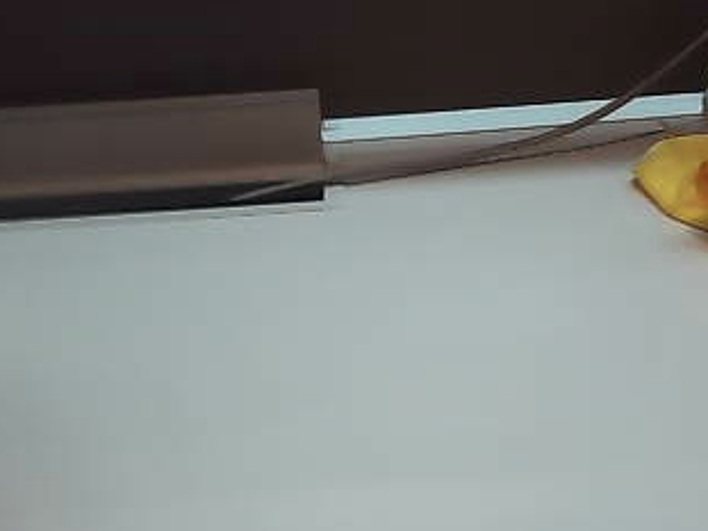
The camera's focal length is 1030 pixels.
### camera to the surface at (x=133, y=213) distance pls
A rough figure will do.
72 centimetres

### Is the surface at (x=196, y=324) farther from the camera than the surface at (x=226, y=238)? Answer yes or no.
no

### is the surface at (x=142, y=260) behind the surface at (x=470, y=406) depth-wise
Answer yes or no.
yes

### What's the range from the camera to the surface at (x=10, y=270)? A rough figure will do.
64 centimetres

